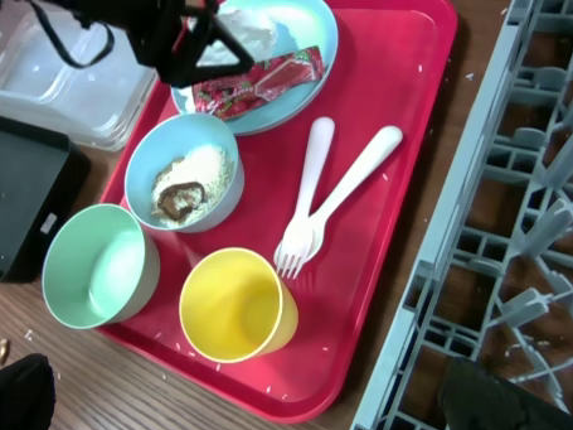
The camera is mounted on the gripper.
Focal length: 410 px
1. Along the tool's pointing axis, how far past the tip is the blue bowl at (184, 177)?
317 mm from the fingertips.
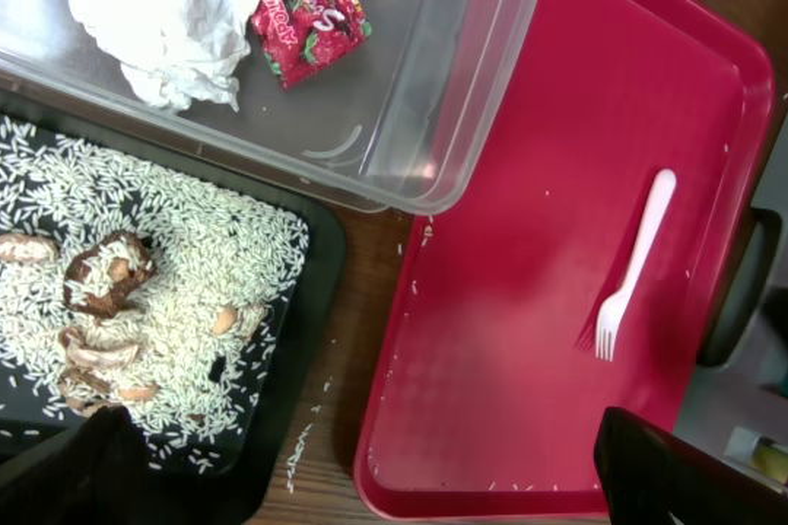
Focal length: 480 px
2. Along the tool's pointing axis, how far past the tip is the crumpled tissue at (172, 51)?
164 mm from the fingertips.
